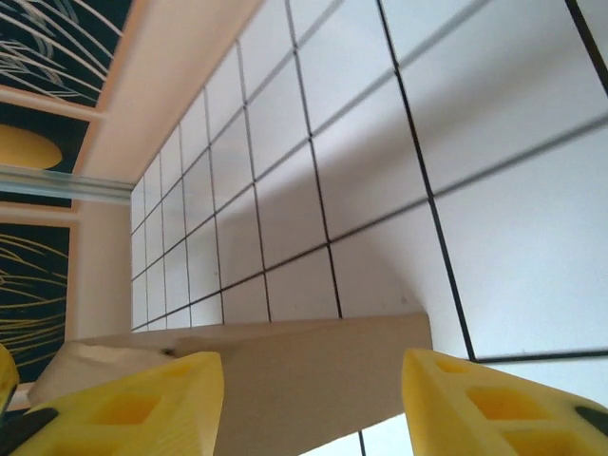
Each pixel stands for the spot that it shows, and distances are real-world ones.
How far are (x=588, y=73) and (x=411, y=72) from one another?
10.6cm

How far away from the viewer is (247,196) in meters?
0.423

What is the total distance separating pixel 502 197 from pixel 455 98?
0.070 meters

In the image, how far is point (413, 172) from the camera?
0.250 m

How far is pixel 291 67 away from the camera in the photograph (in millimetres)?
372

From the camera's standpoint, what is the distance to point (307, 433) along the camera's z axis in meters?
0.171

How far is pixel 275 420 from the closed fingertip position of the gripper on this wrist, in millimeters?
86

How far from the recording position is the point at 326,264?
12.26 inches

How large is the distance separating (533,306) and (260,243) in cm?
26.4

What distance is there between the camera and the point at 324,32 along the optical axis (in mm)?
335

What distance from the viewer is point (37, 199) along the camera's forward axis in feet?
2.574

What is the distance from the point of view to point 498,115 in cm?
20.8

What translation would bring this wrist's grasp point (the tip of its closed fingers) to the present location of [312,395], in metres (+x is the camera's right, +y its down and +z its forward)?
(0.002, 0.043, 0.083)

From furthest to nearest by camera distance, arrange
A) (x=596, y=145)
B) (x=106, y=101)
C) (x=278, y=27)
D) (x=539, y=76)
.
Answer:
(x=106, y=101), (x=278, y=27), (x=539, y=76), (x=596, y=145)

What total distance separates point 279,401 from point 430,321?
4.44 inches

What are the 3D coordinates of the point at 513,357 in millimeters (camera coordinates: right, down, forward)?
(109, 65, 193)

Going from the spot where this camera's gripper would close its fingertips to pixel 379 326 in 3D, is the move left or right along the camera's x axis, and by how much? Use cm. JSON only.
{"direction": "right", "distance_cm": 4.0}

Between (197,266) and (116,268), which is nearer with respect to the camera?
(197,266)

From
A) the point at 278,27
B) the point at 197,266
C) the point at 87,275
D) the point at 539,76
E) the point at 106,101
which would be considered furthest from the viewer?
the point at 87,275

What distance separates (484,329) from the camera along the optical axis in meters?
0.205

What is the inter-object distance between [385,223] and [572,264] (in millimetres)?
116

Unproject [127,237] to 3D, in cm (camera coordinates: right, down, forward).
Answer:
(-40.7, 1.2, 86.5)

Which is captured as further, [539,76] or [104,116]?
[104,116]

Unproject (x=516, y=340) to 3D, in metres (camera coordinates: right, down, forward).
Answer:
(0.110, 0.056, 0.192)

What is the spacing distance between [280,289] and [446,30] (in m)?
0.247

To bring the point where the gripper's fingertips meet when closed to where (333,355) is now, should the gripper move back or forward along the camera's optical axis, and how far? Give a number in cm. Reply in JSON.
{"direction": "forward", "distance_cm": 9.4}

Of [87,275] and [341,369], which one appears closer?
[341,369]
